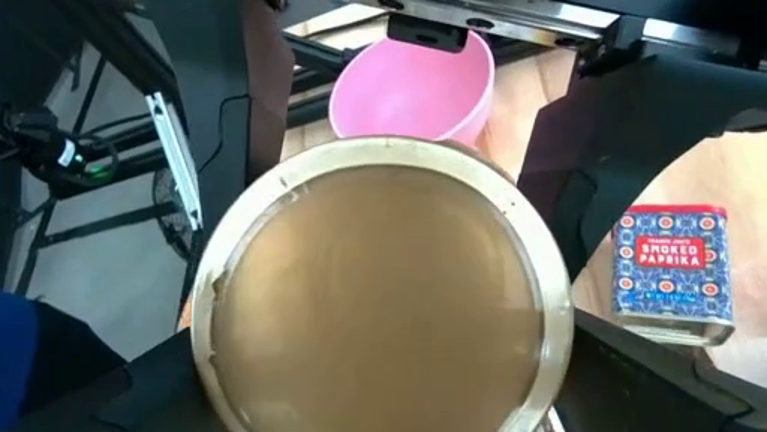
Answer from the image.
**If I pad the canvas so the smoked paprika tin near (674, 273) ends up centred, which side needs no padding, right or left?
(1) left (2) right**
1

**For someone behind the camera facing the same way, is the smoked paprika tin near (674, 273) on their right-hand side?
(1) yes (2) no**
1

